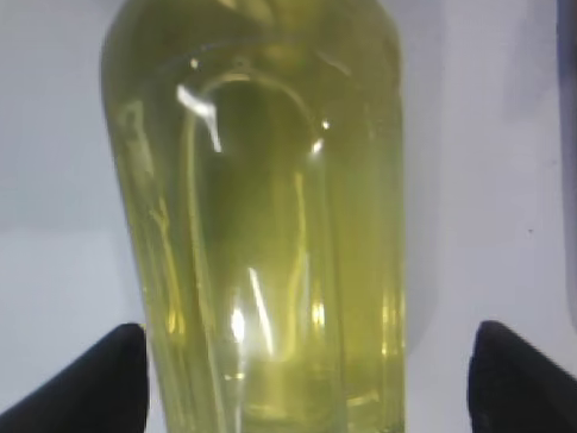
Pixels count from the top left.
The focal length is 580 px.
1. Find the depth of the point at column 39, row 402. (in inches) Answer in a sentence.
Seen from the camera, the point at column 39, row 402 lies at a depth of 3.4 in.
2. How much greater is the camera distance to the point at column 4, row 370 than to the point at column 96, row 127 in inches? Answer in a sentence.
How much farther the point at column 4, row 370 is than the point at column 96, row 127 from the camera: 1.3 in.
3. The point at column 456, row 168: more than 3 in from the lens or not?
yep
4. What is the distance between the camera and the point at column 19, row 239 in inches? Answer in a sentence.
The point at column 19, row 239 is at a depth of 7.1 in.
5. At what distance from the camera does the point at column 88, row 248 appear in inches? Answer in a sentence.
The distance between the lens and the point at column 88, row 248 is 7.1 in.
